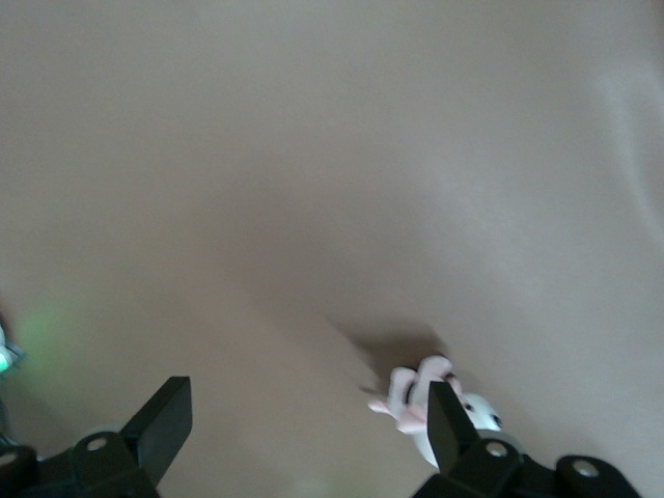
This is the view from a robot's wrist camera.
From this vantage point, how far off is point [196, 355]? about 62.2 cm
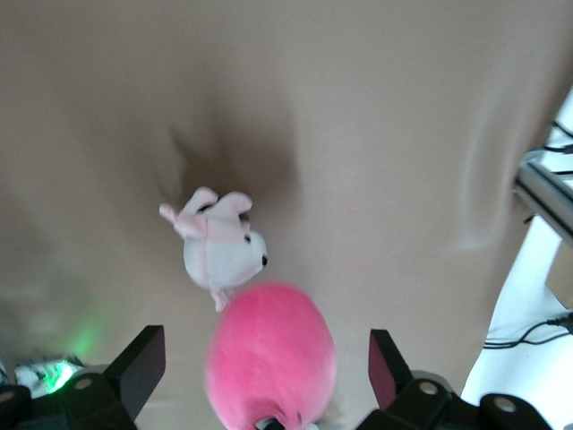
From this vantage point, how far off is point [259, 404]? about 31.3 cm
